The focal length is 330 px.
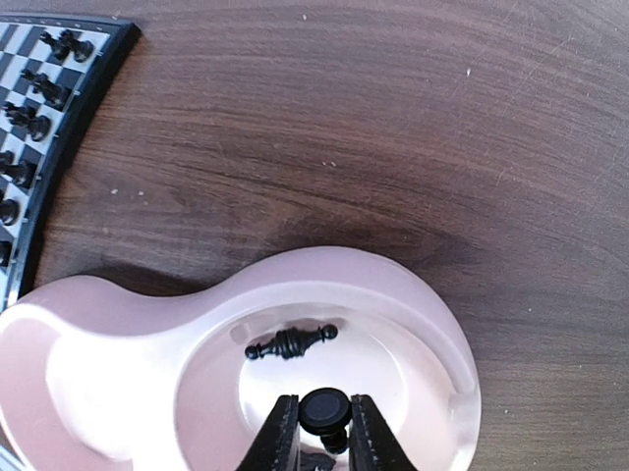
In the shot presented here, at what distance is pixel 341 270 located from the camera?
0.426ft

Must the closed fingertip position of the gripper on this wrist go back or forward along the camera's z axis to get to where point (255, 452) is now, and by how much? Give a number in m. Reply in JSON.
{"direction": "back", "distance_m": 0.030}

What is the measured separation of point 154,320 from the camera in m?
0.134

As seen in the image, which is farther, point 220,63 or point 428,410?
point 220,63

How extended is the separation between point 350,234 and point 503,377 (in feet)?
0.396

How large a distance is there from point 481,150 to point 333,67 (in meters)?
0.096

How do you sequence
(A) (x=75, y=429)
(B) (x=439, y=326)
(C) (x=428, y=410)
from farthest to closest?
1. (A) (x=75, y=429)
2. (C) (x=428, y=410)
3. (B) (x=439, y=326)

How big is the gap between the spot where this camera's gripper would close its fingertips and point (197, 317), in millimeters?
61

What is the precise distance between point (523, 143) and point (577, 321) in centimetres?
11.3

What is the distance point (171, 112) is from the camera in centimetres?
18.1

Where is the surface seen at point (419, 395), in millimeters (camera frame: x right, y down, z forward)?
(50, 81, 148)

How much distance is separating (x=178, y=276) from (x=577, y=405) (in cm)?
26.1

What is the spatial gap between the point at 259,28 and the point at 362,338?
0.630 ft

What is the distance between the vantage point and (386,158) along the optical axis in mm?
170

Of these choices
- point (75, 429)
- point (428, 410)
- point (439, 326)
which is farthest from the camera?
point (75, 429)

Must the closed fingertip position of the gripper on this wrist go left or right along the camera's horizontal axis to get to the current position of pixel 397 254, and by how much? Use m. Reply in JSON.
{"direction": "right", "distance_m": 0.038}

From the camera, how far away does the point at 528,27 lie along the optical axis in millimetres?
171

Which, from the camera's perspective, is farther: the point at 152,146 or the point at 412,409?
the point at 152,146

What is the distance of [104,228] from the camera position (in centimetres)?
17.9

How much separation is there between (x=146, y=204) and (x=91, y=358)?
0.307ft

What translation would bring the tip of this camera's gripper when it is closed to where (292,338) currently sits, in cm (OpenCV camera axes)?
(-1.5, -0.4, 6.2)

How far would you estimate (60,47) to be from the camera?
17.2 cm

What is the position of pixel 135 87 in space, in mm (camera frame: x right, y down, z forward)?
(-123, -97, 185)

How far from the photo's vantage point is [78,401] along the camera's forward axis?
0.164 meters

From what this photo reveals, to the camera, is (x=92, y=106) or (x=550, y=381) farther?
(x=92, y=106)

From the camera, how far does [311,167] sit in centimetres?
17.3

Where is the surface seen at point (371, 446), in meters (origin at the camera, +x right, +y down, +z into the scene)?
(0.012, 0.048, 0.064)
